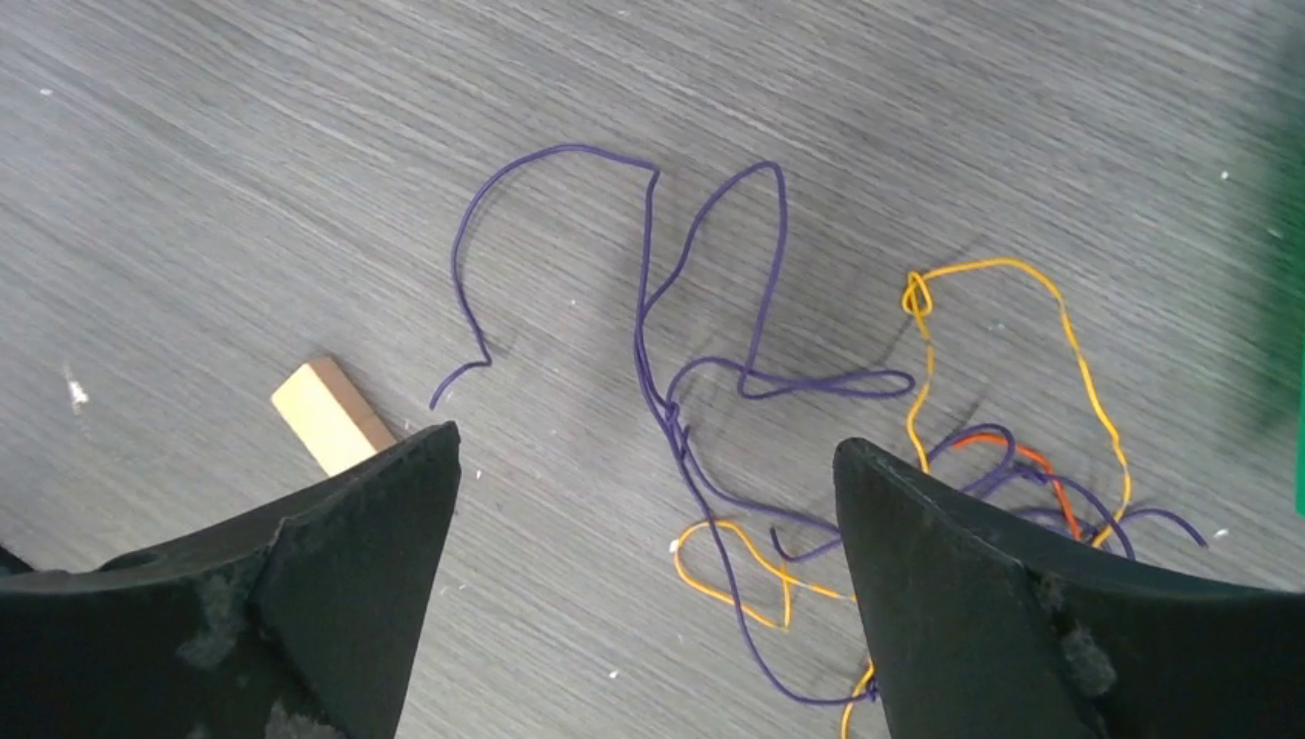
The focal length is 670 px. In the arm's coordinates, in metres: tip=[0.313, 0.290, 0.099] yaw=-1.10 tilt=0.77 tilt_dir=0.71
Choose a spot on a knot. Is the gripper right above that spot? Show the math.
Knot: at (917, 293)
Spot straight below the gripper: (702, 386)
Offset right in the picture: about 0.070 m
Offset up in the picture: about 0.033 m
Picture right, in the arm's axes = (cos(yaw), sin(yaw)) = (cos(-1.10), sin(-1.10)) = (0.454, -0.891)
Picture up, in the arm's axes = (-sin(yaw), cos(yaw)) = (0.891, 0.454)
Move = offset right * picture right + offset up * picture up = 0.070 * (0.454, -0.891) + 0.033 * (0.891, 0.454) = (0.061, -0.047) m
Target = tip + move = (0.313, 0.290) + (0.061, -0.047) = (0.374, 0.243) m
Distance to move = sqrt(0.061^2 + (-0.047)^2) = 0.077 m
Lined up (within 0.02 m)? 0.077 >= 0.02, so no
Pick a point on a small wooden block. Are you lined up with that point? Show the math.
Small wooden block: at (323, 408)
Spot straight below the gripper: (702, 386)
Offset right in the picture: about -0.143 m
Offset up in the picture: about -0.014 m
Picture right, in the arm's axes = (cos(yaw), sin(yaw)) = (cos(-1.10), sin(-1.10)) = (0.454, -0.891)
Picture up, in the arm's axes = (-sin(yaw), cos(yaw)) = (0.891, 0.454)
Move = offset right * picture right + offset up * picture up = -0.143 * (0.454, -0.891) + (-0.014) * (0.891, 0.454) = (-0.077, 0.121) m
Target = tip + move = (0.313, 0.290) + (-0.077, 0.121) = (0.236, 0.411) m
Distance to move = sqrt((-0.077)^2 + 0.121^2) = 0.143 m
Lined up (within 0.02 m)? 0.143 >= 0.02, so no
